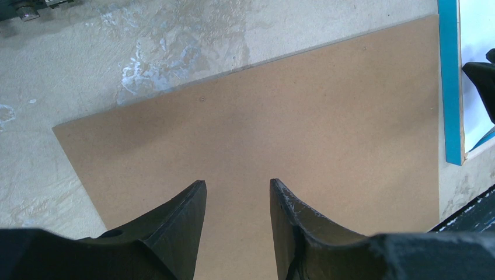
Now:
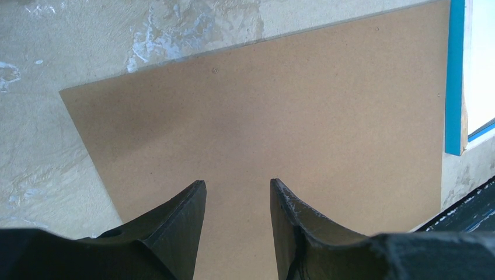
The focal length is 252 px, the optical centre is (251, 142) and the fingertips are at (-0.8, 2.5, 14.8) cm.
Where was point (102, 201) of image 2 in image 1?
[97, 228]
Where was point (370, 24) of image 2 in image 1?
[357, 44]
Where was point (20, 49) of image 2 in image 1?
[15, 91]
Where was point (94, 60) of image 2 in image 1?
[85, 96]
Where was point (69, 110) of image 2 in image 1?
[62, 145]
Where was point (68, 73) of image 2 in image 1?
[60, 109]
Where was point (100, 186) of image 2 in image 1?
[94, 213]
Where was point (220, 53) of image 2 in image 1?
[207, 82]
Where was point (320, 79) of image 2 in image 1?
[308, 101]
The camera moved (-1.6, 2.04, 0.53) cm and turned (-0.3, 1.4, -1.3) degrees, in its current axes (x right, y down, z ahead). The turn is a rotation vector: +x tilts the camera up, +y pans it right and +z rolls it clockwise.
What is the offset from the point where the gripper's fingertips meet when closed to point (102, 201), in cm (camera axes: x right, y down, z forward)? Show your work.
In image 1: (97, 228)
Lens distortion: small
With the camera's turn undone = (97, 228) rotated by (0.3, -1.4, 1.3) degrees = (87, 224)
Shift in y = 224 - 201 = 23 px
Pixels from centre = 224 - 142 = 82 px
Depth = (focal length * move down - pixels from centre * move ahead) / shift = (252 * 2.04 - 82 * 0.53) / 23 = (514.08 - 43.46) / 23 = 470.62 / 23 = 20.5 cm
Right of the camera ~ -12.3 cm
Down from the camera ~ 4.9 cm
Offset = (right, down, depth) - fingertips = (-12.3, 4.9, 20.5) - (-0.8, 2.5, 14.8) = (-11.5, 2.4, 5.7) cm
Would the fingertips close on that exact spot? no
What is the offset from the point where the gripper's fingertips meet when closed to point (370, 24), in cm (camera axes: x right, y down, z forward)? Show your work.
In image 1: (357, 44)
Lens distortion: small
With the camera's turn undone = (357, 44) rotated by (0.3, -1.4, 1.3) degrees = (352, 46)
Shift in y = 46 - 24 = 22 px
Pixels from centre = 46 - 142 = -96 px
Depth = (focal length * move down - pixels from centre * move ahead) / shift = (252 * 2.04 - (-96) * 0.53) / 22 = (514.08 - (-50.88)) / 22 = 564.96 / 22 = 25.7 cm
Right of the camera ~ 12.4 cm
Down from the camera ~ -12.2 cm
Offset = (right, down, depth) - fingertips = (12.4, -12.2, 25.7) - (-0.8, 2.5, 14.8) = (13.2, -14.7, 10.9) cm
Would the fingertips close on that exact spot? no
